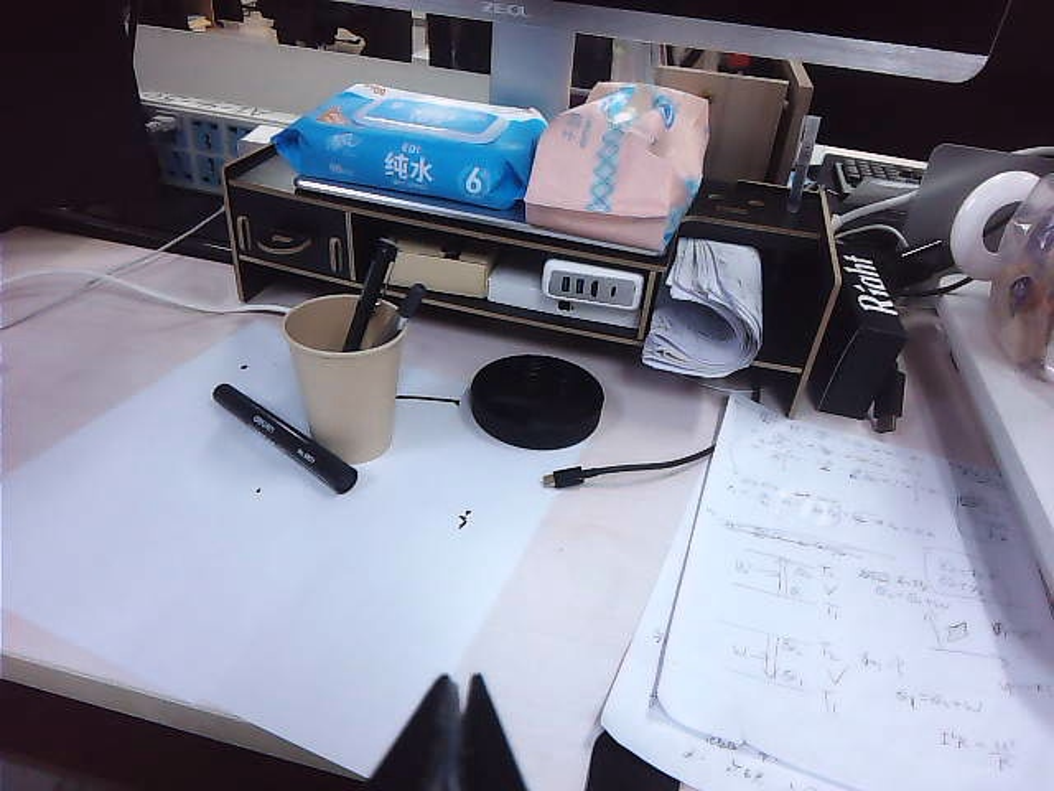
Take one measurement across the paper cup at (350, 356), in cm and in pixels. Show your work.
True span ≈ 11.0 cm
Edges: (334, 295), (378, 456)
Span in pixels = √((378 - 334)² + (456 - 295)²) = 167 px
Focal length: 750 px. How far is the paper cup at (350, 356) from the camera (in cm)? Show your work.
Depth = focal length × true span / span in pixels = 750 × 11.0 / 167 = 49.4 cm
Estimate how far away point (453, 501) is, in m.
0.475
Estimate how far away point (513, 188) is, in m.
0.562
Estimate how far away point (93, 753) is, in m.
0.362
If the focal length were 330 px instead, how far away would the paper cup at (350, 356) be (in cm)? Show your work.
Depth = focal length × true span / span in pixels = 330 × 11.0 / 167 = 21.7 cm
